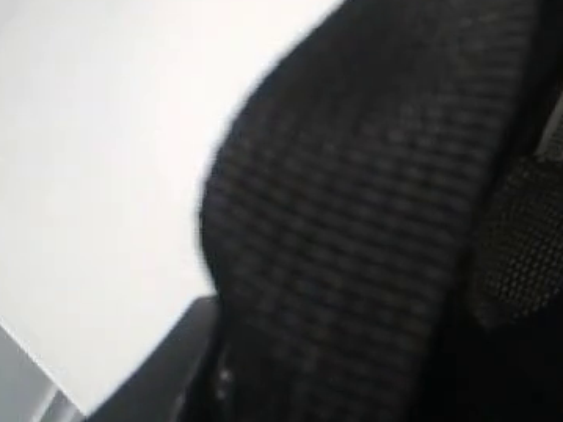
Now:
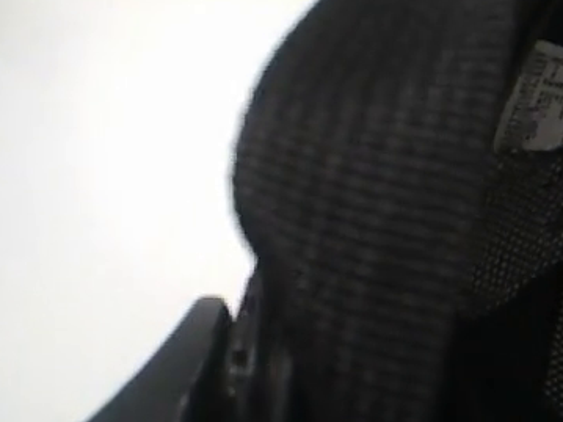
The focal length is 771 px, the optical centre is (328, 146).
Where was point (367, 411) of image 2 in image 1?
on the gripper
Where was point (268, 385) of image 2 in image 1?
on the gripper
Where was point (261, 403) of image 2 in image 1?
on the gripper
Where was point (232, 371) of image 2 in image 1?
on the gripper
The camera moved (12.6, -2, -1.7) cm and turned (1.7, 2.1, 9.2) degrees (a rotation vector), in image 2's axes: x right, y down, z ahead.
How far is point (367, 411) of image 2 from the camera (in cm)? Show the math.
In image 1: it moves with the camera, so can't triangulate
Estimated depth ≈ 7.7 cm
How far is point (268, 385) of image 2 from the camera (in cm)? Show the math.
In image 1: it moves with the camera, so can't triangulate
Estimated depth ≈ 8.8 cm
